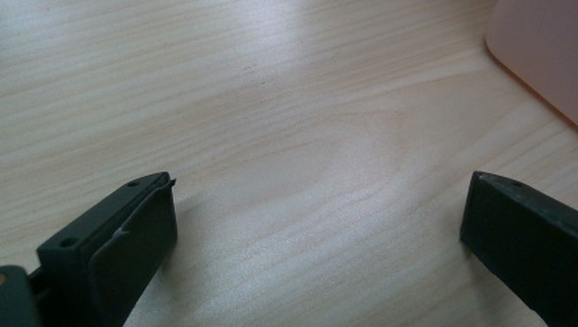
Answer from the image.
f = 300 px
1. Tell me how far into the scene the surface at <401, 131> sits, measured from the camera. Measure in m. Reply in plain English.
From the lens, the surface at <401, 131> is about 0.117 m away.
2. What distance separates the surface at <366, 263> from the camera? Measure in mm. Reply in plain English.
In this image, the depth of the surface at <366, 263> is roughly 94 mm.
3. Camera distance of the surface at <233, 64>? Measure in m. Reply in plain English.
The surface at <233, 64> sits 0.131 m from the camera.
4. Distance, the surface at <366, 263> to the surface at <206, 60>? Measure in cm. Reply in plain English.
The real-world distance between the surface at <366, 263> and the surface at <206, 60> is approximately 10.6 cm.
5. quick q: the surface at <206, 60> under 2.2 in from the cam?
no
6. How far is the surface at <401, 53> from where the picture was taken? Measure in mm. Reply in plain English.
The depth of the surface at <401, 53> is 135 mm.
